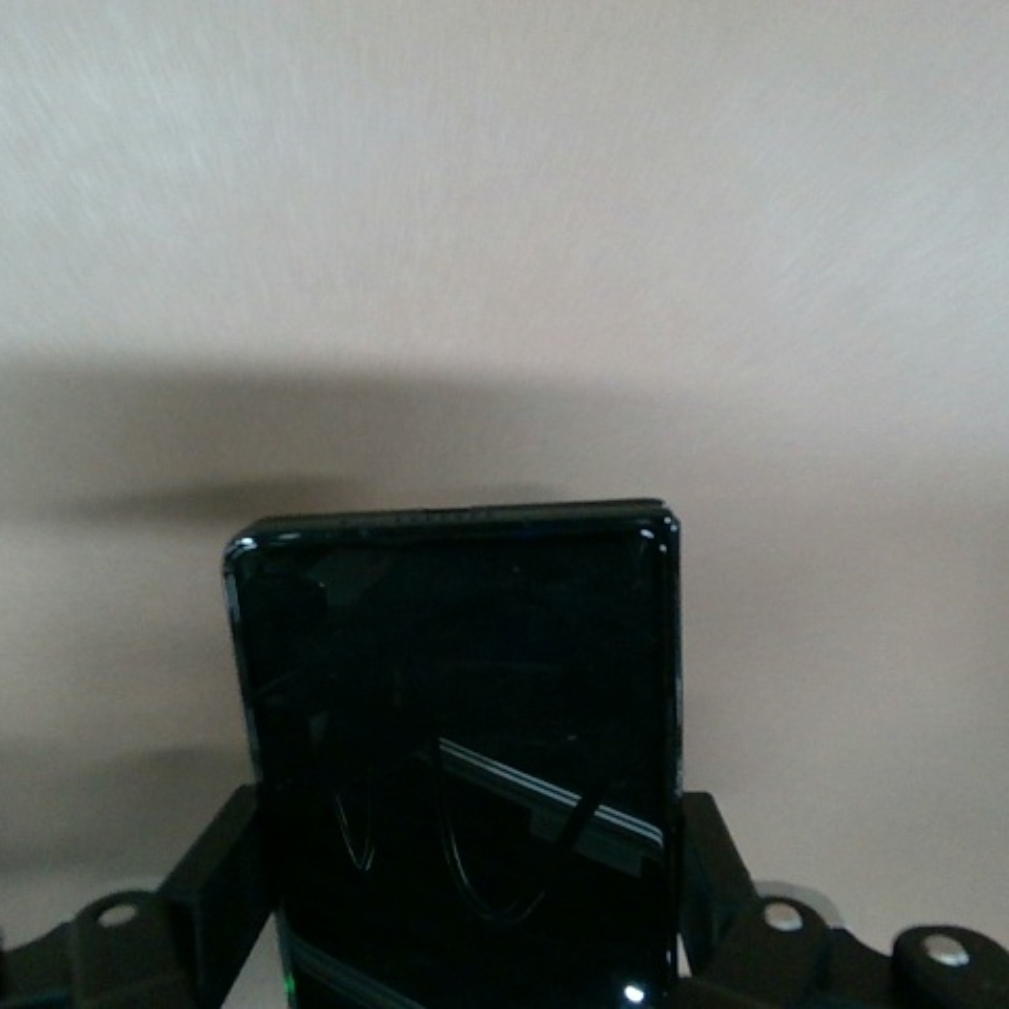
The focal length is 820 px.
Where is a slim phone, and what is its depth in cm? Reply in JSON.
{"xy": [461, 677], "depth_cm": 13.1}
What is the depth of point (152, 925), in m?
0.11
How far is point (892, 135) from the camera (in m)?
0.18
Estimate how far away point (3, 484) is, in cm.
14.1
